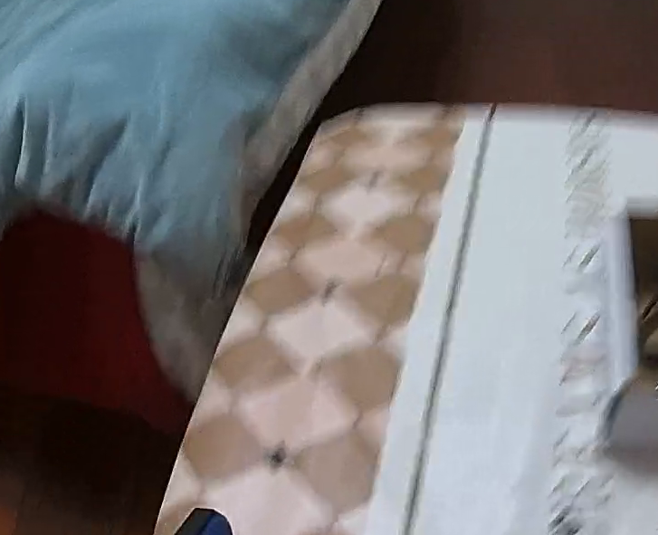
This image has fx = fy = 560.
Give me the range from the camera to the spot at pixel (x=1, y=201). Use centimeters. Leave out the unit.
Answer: 43.8
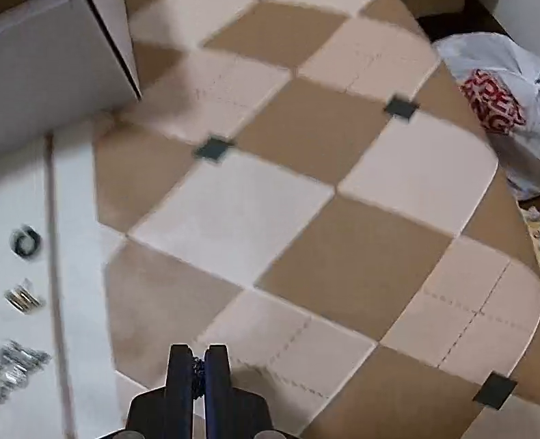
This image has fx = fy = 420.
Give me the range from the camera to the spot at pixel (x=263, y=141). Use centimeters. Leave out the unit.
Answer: 17.4
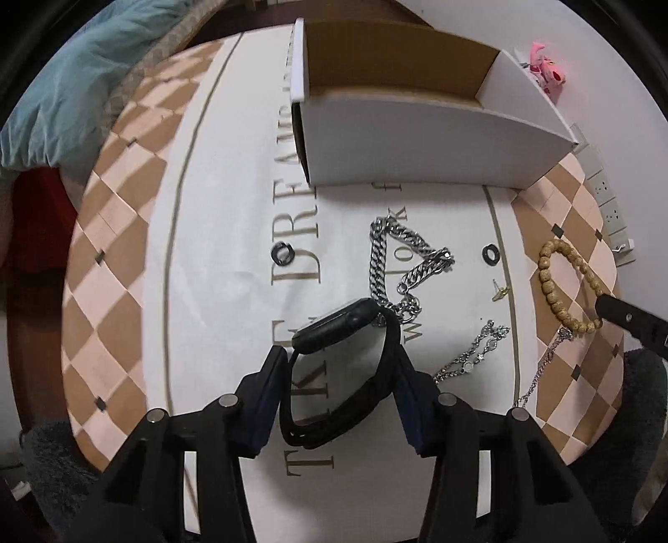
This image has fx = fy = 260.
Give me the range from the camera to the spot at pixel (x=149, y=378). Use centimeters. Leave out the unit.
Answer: 12.8
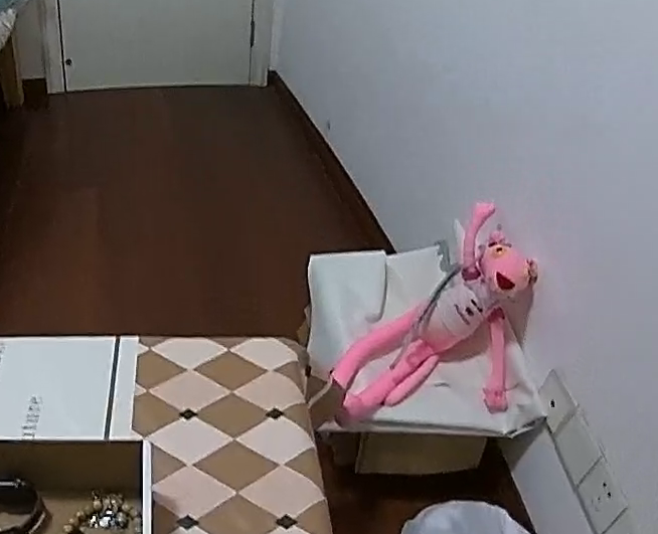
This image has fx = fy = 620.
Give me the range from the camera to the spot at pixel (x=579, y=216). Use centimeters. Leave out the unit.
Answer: 87.9
